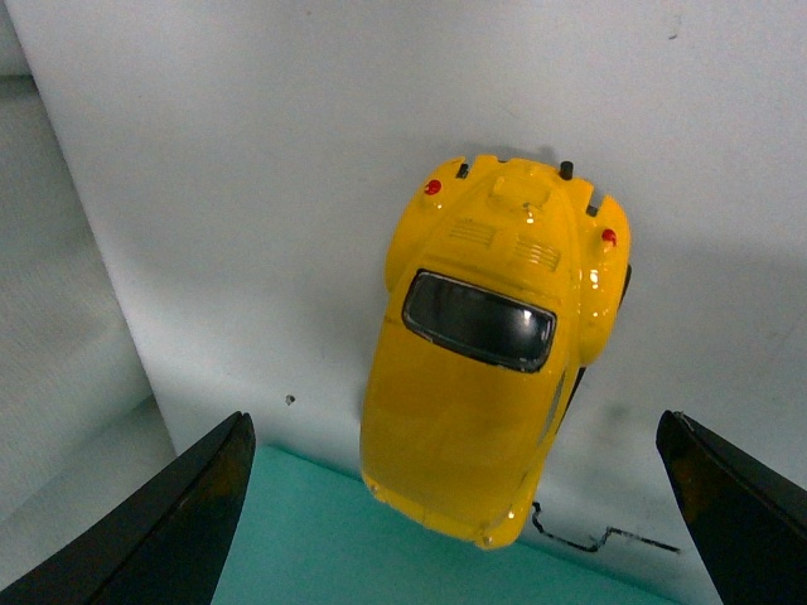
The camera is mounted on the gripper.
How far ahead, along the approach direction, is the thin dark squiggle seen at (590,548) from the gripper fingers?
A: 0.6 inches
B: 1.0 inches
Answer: A
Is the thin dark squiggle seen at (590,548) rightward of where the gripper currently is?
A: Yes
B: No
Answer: A
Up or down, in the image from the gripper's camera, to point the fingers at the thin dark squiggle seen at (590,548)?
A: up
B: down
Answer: B
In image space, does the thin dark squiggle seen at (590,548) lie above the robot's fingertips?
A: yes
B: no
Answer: B
